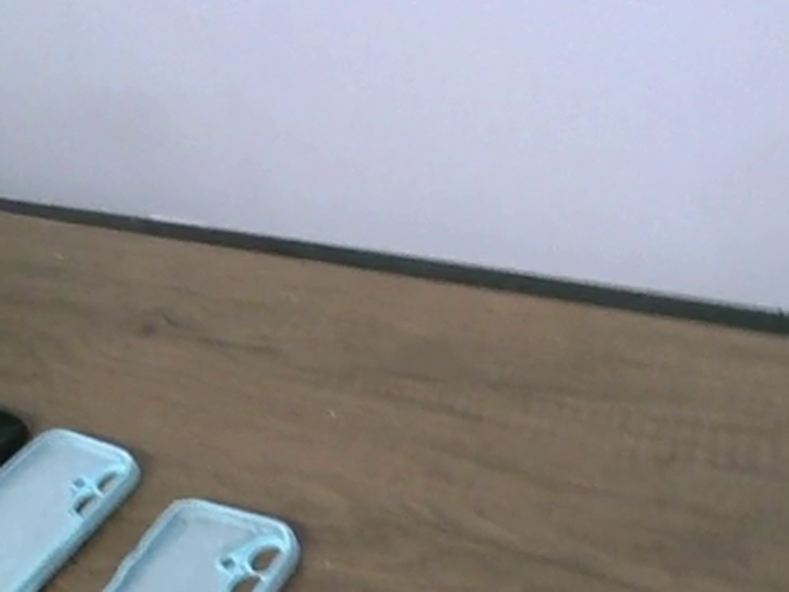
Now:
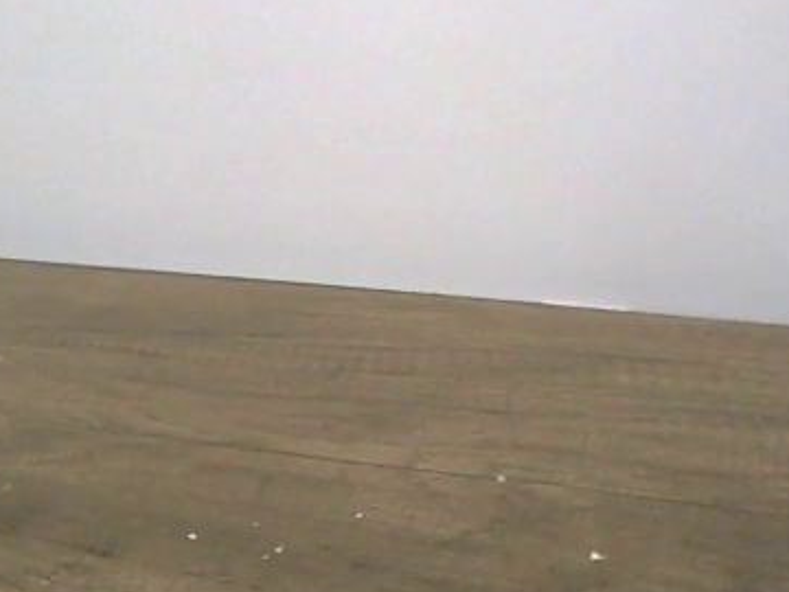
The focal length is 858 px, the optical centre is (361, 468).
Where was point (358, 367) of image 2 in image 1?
[692, 455]
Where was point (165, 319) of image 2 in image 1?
[485, 363]
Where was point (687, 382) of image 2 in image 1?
out of view
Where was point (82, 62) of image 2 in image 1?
[397, 70]
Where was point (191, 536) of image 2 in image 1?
out of view
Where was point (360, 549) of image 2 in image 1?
out of view
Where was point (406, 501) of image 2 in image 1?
out of view
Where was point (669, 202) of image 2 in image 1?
out of view
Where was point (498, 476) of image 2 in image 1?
out of view
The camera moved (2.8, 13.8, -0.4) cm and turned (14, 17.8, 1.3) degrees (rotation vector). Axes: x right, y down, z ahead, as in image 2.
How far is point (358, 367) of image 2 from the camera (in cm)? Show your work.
Same point in image 1: (692, 455)
Lens distortion: small
With the camera's turn undone = (692, 455) rotated by (-14, -17.8, -1.3) degrees = (416, 659)
Parallax in y = 659 − 367 = 292 px
Pixels from centre = 659 − 468 = 191 px
Depth = (focal length × move down − pixels from centre × move ahead) / parallax = (858 × 13.8 − 191 × (-0.4)) / 292 = (11840.4 − (-76.4)) / 292 = 11916.8 / 292 = 40.8 cm
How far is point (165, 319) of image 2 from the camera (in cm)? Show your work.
Same point in image 1: (485, 363)
Lens distortion: small
With the camera's turn undone = (485, 363) rotated by (-14, -17.8, -1.3) degrees = (215, 576)
Parallax in y = 576 − 319 = 257 px
Pixels from centre = 576 − 468 = 108 px
Depth = (focal length × move down − pixels from centre × move ahead) / parallax = (858 × 13.8 − 108 × (-0.4)) / 257 = (11840.4 − (-43.2)) / 257 = 11883.6 / 257 = 46.2 cm
